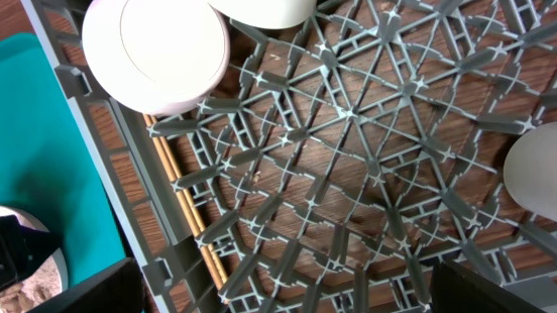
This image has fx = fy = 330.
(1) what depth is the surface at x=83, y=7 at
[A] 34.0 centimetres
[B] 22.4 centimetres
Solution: A
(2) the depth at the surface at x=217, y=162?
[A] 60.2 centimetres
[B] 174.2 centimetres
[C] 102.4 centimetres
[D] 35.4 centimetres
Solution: D
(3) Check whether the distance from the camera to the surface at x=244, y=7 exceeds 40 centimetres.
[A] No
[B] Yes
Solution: A
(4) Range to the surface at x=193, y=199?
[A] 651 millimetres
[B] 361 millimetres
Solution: B
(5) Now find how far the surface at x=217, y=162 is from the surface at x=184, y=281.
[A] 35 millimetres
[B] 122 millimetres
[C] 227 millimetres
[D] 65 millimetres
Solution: B
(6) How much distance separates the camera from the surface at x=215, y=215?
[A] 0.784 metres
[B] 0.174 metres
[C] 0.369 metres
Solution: C
